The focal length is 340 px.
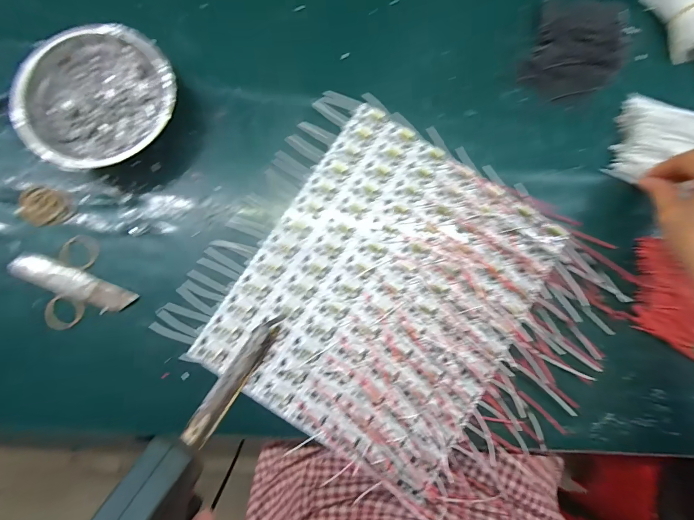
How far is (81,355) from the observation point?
27.61 inches

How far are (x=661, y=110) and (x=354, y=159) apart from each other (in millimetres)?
324

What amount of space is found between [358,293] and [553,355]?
18.9cm

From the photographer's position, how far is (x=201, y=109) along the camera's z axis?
0.329 m

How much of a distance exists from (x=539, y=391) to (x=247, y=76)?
0.413 m

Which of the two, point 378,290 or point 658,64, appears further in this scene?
point 658,64

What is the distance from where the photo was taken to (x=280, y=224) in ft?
1.042

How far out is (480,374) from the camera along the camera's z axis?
0.306 metres

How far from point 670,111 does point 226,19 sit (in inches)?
18.38

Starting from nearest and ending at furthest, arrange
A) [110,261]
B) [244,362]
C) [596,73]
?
[244,362], [110,261], [596,73]

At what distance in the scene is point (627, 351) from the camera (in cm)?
32.3

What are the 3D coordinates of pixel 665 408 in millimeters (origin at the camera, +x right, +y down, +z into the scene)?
(299, 140, 317)

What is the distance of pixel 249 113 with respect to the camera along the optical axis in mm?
328

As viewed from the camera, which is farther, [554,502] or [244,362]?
[554,502]

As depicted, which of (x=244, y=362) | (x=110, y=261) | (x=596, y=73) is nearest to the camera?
(x=244, y=362)

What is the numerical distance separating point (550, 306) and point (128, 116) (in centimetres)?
43.6

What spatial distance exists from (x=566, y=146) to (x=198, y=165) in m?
0.377

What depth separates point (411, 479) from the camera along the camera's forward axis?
0.944ft

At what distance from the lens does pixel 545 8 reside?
13.87 inches

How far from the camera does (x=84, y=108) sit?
314 mm

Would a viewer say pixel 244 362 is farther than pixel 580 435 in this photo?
No

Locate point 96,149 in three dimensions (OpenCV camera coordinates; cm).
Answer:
(-23.4, -10.3, 31.0)

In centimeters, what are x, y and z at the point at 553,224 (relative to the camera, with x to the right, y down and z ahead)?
(20.2, -3.5, 33.1)
